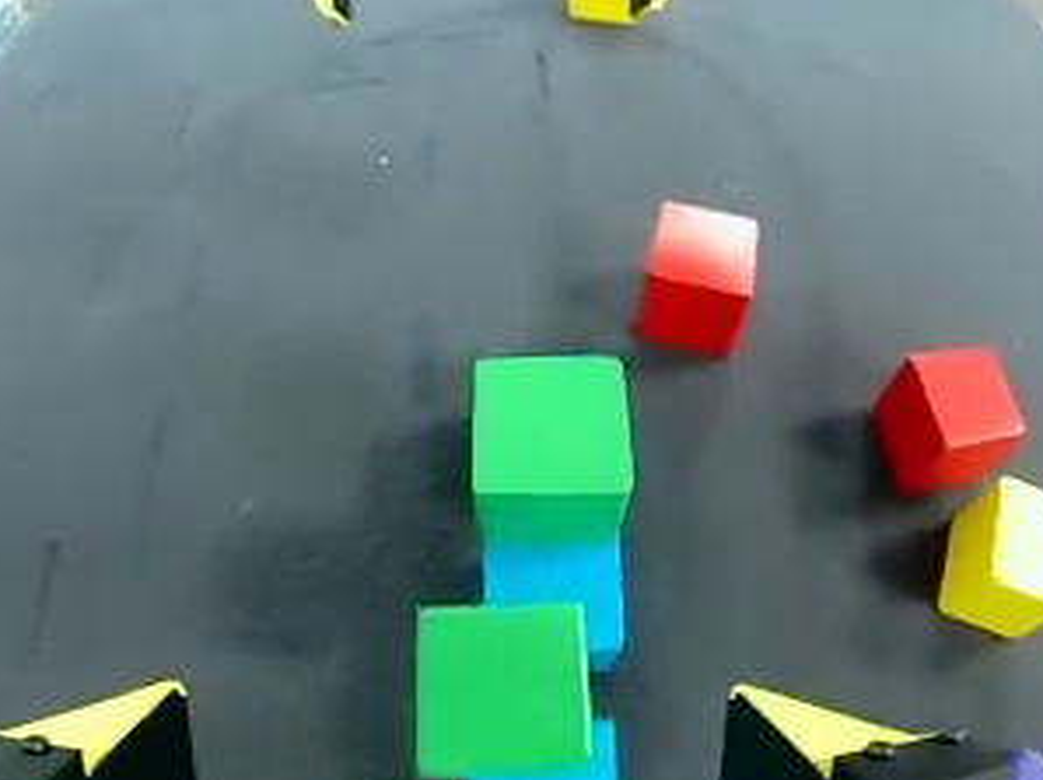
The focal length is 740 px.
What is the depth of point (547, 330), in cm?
22.5
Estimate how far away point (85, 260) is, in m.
0.265
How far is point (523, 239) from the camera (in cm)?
24.3
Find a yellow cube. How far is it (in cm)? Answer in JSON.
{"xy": [1016, 543], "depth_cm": 14.5}
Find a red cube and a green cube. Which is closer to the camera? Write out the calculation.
Red cube: at (705, 253), depth ≈ 19.6 cm
Green cube: at (502, 676), depth ≈ 12.2 cm
Comparison: 12.2 < 19.6
Answer: green cube
